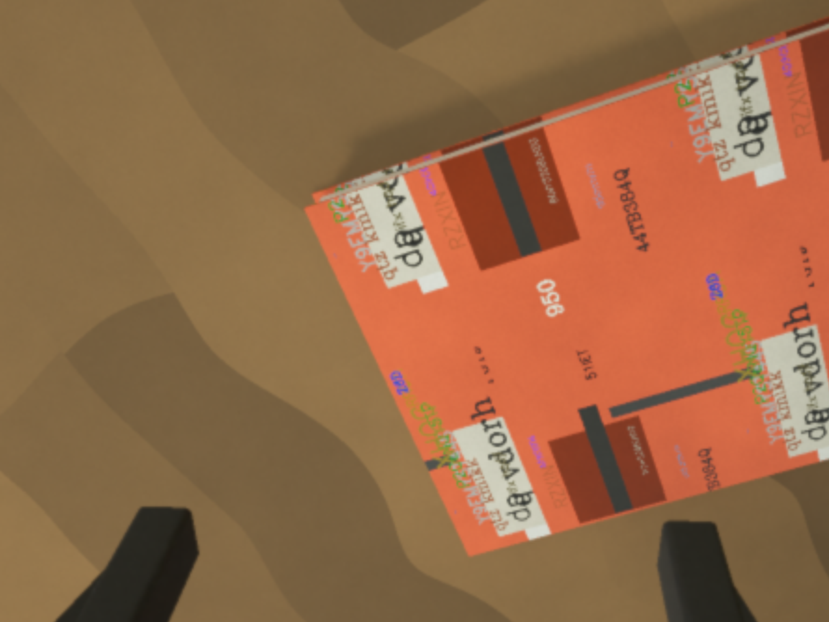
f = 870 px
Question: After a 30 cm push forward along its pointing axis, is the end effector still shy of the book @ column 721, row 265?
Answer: nope

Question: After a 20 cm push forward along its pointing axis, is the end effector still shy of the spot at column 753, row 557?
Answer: nope

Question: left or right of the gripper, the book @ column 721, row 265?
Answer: right

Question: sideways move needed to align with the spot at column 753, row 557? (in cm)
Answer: 9.2 cm to the right

